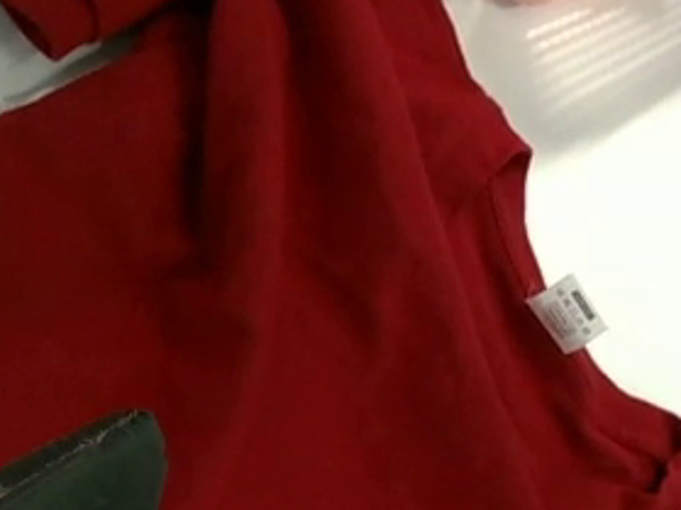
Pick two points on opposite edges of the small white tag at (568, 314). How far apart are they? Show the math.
Actual size ≈ 2.5 cm
Edges: (549, 288), (588, 343)
Apparent size = √((588 − 549)² + (343 − 288)²) = 67 px
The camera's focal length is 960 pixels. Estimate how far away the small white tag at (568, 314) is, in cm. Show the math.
Depth = focal length × actual size ÷ apparent size = 960 × 2.5 ÷ 67 = 35.8 cm
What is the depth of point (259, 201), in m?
0.270
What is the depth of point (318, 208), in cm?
30.1
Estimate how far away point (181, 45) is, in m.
0.278
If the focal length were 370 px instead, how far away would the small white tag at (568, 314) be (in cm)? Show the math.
Depth = focal length × actual size ÷ apparent size = 370 × 2.5 ÷ 67 = 13.8 cm
